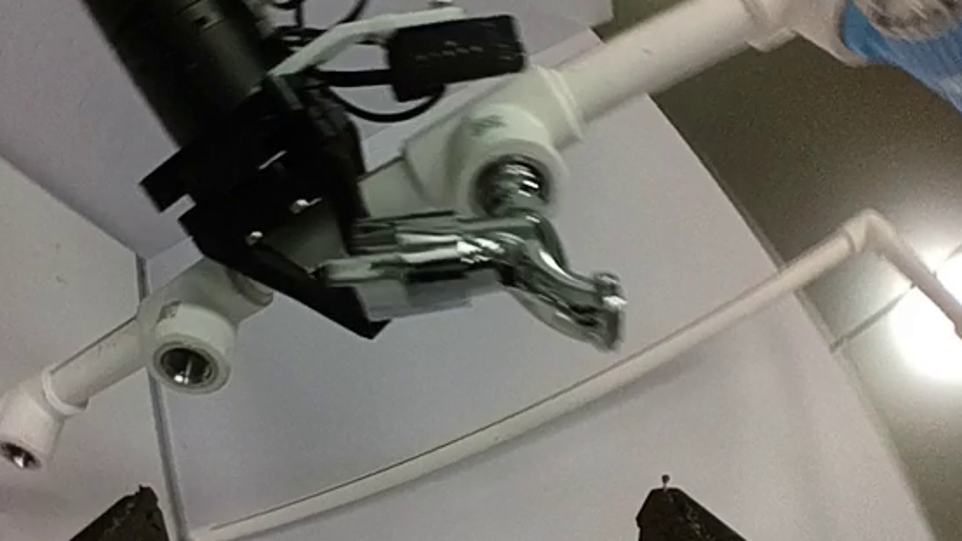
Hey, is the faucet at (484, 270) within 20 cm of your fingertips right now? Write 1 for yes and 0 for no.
1
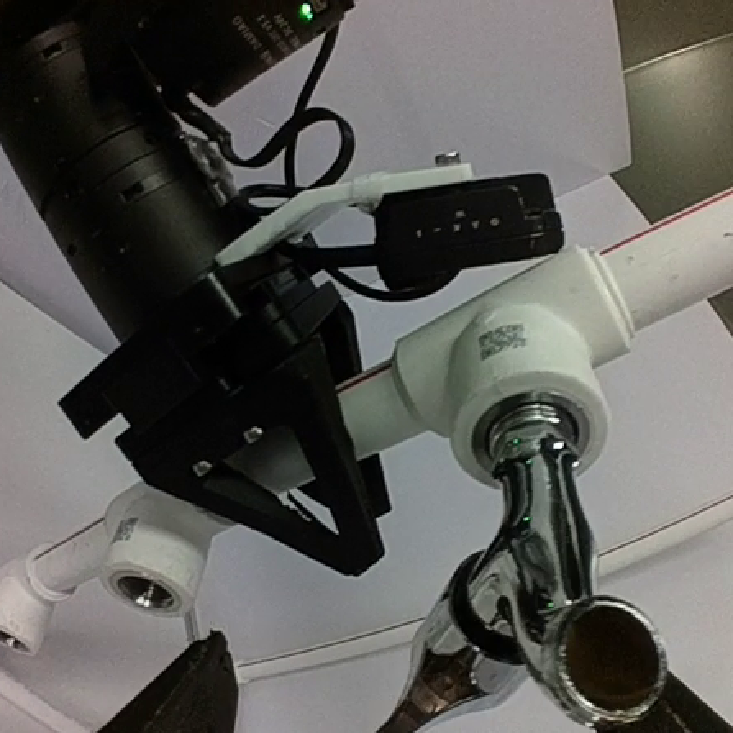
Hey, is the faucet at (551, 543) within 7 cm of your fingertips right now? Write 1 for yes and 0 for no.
1
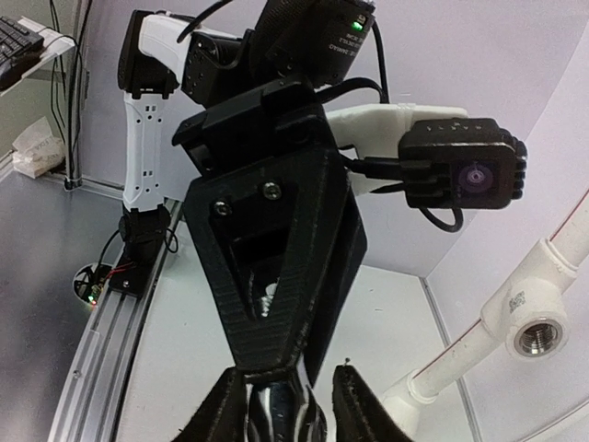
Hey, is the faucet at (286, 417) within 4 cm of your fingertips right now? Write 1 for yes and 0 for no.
1
